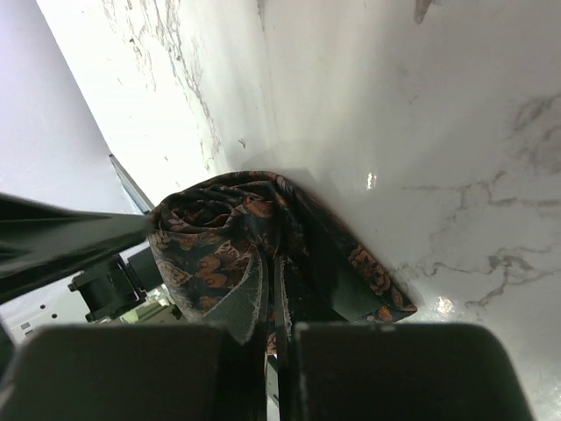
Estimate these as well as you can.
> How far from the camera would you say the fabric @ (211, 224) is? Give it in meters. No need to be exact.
About 0.15 metres from the camera.
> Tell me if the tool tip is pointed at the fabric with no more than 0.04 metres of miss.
Yes.
